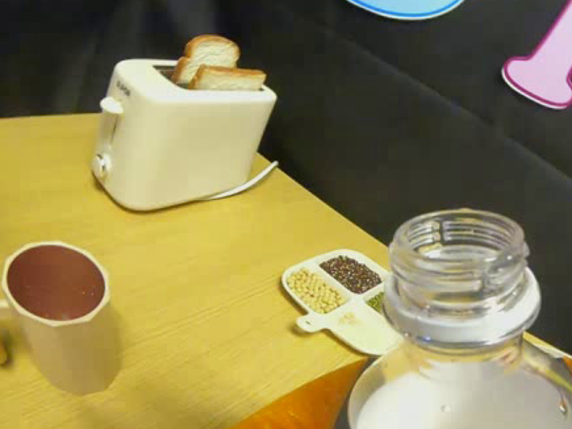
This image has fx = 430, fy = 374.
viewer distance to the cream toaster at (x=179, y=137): 494 mm
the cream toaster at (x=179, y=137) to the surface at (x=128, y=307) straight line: 223 mm
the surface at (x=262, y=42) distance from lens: 757 mm
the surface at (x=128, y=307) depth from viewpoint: 390 mm
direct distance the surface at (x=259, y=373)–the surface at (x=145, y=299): 138 mm
